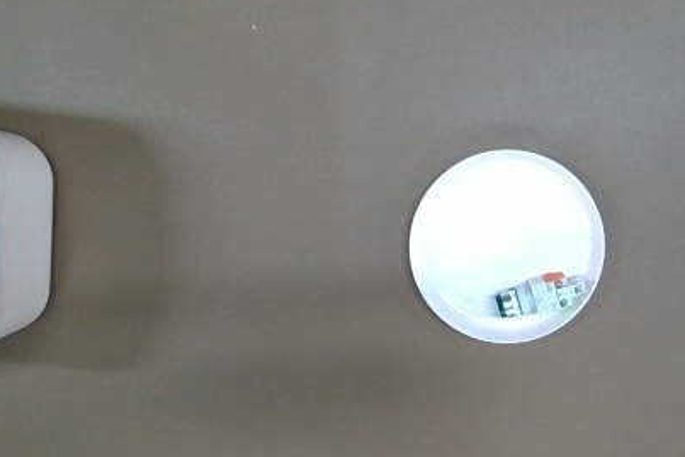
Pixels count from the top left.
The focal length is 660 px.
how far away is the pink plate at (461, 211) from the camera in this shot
~63.8 centimetres
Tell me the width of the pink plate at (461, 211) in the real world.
~18.8 centimetres
